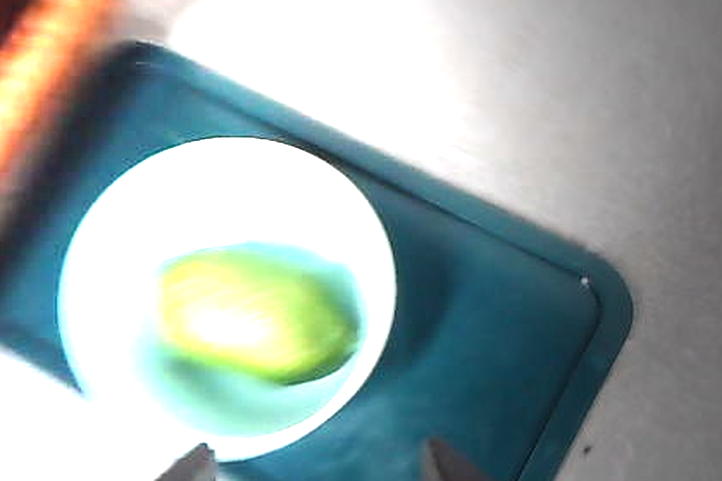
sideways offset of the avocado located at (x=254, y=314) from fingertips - left by 2.3 cm
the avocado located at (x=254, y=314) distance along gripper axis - 15.9 cm
